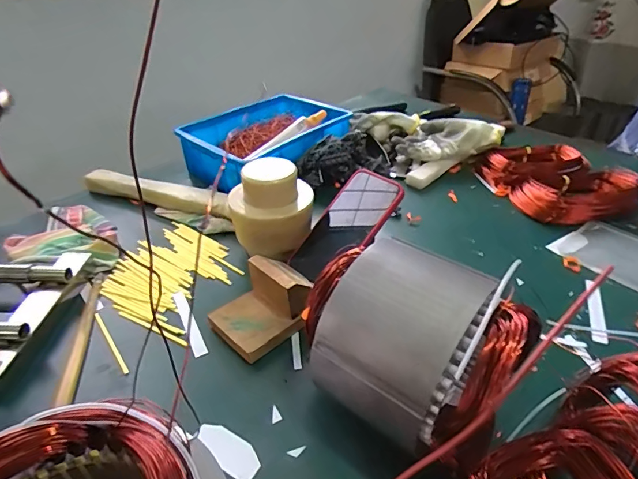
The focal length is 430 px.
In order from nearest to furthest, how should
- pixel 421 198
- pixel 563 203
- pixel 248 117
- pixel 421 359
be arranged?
pixel 421 359 → pixel 563 203 → pixel 421 198 → pixel 248 117

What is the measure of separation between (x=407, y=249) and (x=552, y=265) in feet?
1.041

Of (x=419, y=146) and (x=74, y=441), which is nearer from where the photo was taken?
(x=74, y=441)

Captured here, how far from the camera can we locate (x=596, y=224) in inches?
25.36

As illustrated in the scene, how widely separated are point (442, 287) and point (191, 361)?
11.10 inches

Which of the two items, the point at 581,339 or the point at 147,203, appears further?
the point at 147,203

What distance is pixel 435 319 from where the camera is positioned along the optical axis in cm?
30.1

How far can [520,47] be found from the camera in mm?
1540

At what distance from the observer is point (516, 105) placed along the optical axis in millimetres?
1585

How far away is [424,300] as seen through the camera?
0.314 m

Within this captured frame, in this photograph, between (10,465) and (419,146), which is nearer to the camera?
(10,465)

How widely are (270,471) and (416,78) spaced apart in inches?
75.22

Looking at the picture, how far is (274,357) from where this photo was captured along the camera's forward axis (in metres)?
0.463

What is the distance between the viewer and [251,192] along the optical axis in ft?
1.763

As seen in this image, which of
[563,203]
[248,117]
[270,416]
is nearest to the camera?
[270,416]

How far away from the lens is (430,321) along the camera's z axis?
0.302 meters

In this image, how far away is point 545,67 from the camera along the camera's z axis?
171.1 cm

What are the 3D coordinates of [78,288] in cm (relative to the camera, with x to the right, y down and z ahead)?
(-30.2, 6.1, 53.7)

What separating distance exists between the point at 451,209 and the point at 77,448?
0.613 m

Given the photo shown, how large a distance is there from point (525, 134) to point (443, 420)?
0.854m

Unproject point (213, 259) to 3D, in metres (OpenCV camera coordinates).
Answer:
(-0.145, 0.027, 0.586)

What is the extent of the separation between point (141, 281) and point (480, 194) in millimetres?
557

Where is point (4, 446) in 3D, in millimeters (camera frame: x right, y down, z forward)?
(-152, 100, 207)
